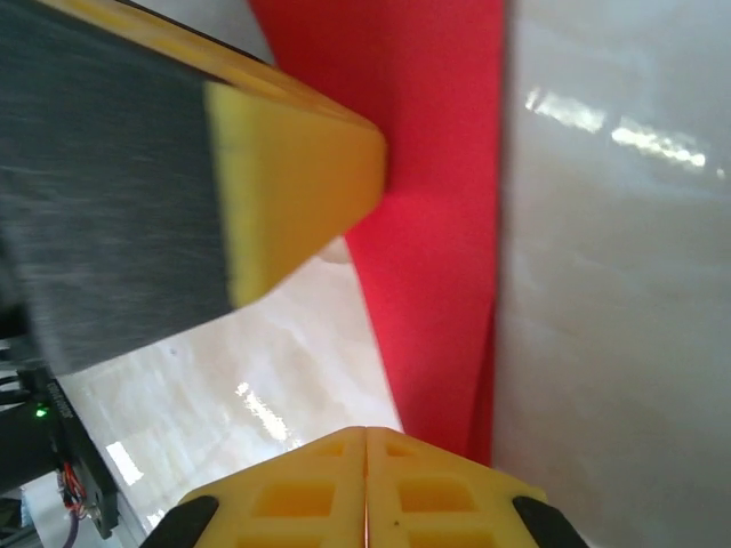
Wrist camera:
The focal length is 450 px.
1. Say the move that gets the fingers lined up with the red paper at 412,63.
Right by 0.8 cm, up by 7.2 cm.
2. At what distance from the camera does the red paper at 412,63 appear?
Roughly 8.4 cm.
